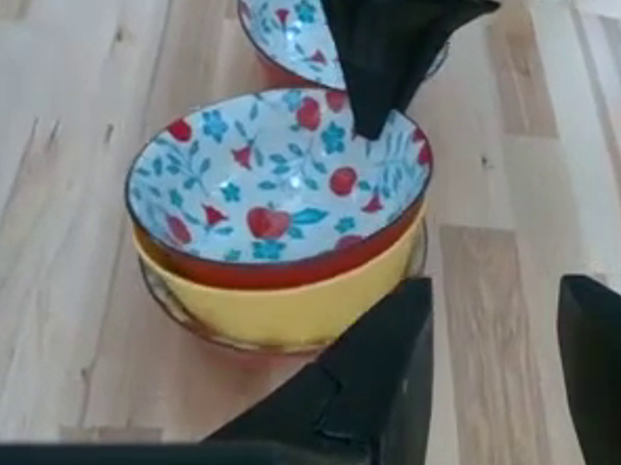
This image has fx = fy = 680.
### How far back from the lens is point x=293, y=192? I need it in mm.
324 millimetres

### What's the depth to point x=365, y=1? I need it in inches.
10 inches

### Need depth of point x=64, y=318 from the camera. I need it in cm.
33 centimetres

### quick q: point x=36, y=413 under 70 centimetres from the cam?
yes

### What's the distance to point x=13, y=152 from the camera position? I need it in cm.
38 centimetres

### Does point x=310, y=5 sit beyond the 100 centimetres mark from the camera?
no

